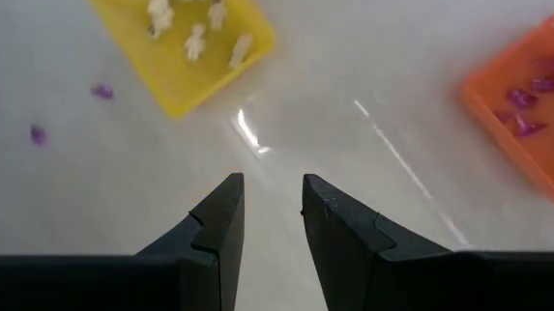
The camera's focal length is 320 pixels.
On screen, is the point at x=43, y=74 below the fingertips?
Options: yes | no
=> no
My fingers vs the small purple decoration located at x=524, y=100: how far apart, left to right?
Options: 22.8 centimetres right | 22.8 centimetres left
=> 22.8 centimetres right
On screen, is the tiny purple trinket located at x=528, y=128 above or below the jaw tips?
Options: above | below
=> above
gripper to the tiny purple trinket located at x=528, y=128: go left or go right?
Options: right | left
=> right
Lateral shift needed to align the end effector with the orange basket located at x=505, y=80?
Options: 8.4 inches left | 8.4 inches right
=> 8.4 inches right
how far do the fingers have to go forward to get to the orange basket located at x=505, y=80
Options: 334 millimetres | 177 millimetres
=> 177 millimetres
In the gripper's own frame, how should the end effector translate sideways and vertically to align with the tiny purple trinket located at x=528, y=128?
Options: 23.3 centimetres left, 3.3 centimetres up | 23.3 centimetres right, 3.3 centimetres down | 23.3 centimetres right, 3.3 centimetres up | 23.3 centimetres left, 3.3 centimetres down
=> 23.3 centimetres right, 3.3 centimetres down
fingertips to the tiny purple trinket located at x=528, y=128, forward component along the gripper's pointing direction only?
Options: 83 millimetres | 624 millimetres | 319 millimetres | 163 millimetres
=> 163 millimetres
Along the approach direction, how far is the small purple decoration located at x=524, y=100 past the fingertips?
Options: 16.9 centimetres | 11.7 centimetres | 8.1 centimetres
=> 16.9 centimetres
